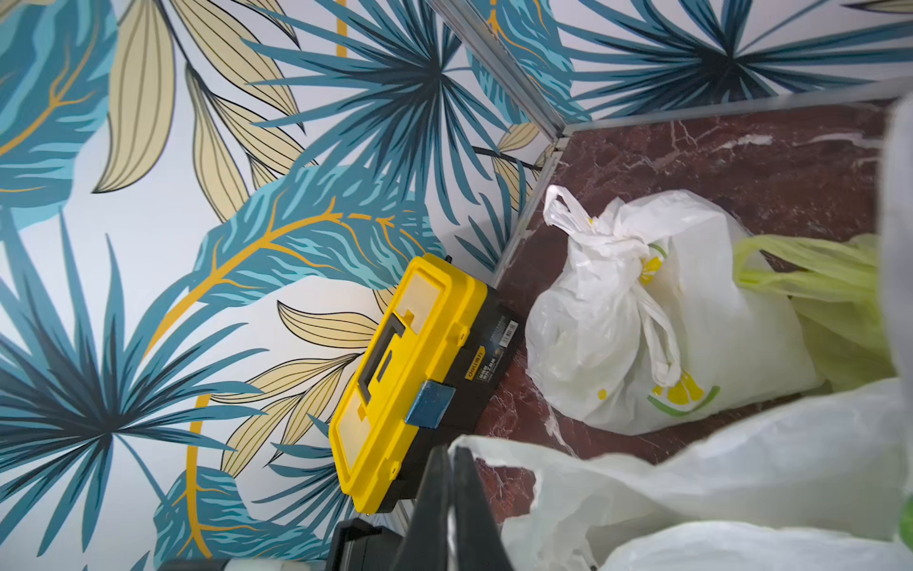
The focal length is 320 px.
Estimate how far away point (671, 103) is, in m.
0.49
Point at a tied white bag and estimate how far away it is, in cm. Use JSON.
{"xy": [645, 284], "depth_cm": 34.6}
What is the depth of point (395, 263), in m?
0.60
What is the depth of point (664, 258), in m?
0.33
